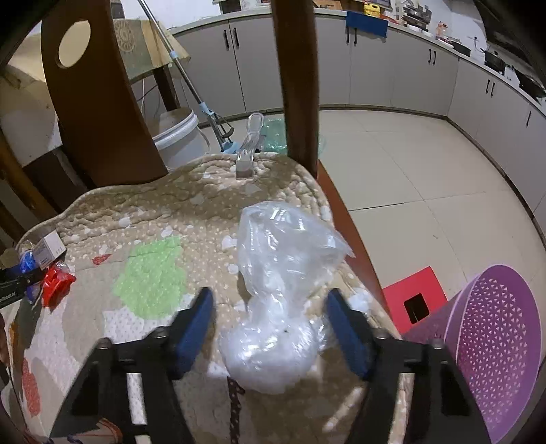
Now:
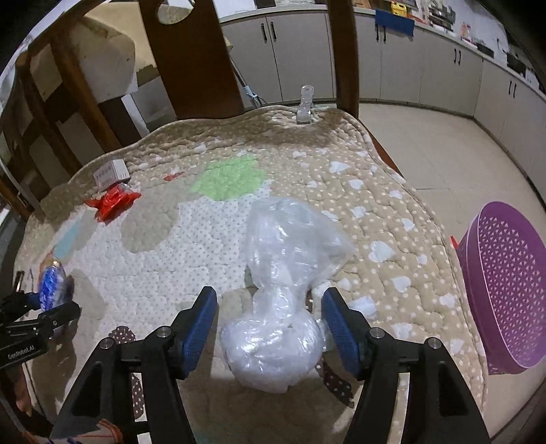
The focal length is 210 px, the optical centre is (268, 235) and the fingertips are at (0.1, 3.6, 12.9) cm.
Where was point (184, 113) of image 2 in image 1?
[100, 179]
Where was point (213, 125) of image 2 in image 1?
[134, 193]
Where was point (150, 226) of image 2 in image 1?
[83, 333]
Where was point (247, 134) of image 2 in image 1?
[173, 202]
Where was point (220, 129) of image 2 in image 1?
[141, 197]
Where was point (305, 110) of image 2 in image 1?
[246, 156]
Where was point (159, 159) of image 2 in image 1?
[88, 232]
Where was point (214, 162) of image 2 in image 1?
[138, 243]
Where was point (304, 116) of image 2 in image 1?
[245, 164]
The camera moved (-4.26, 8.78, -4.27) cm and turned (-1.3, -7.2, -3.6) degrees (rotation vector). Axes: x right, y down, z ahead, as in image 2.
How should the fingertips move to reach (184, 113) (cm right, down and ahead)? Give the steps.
In image 1: (100, 179)
Lens distortion: too large to triangulate
Depth ≈ 23.1 cm
Right of the camera ≈ -11.3 cm
Down from the camera ≈ -16.4 cm
Offset = (right, down, depth) − fingertips = (-11.3, -16.4, 23.1) − (0.1, 3.6, 12.9) = (-11.4, -20.0, 10.2) cm
Between the fingers? no
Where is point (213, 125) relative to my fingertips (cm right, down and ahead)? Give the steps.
In image 1: (134, 193)
Lens distortion: too large to triangulate
Depth ≈ 24.4 cm
Right of the camera ≈ -7.2 cm
Down from the camera ≈ -14.5 cm
Offset = (right, down, depth) − fingertips = (-7.2, -14.5, 24.4) − (0.1, 3.6, 12.9) = (-7.3, -18.1, 11.5) cm
Between the fingers? no
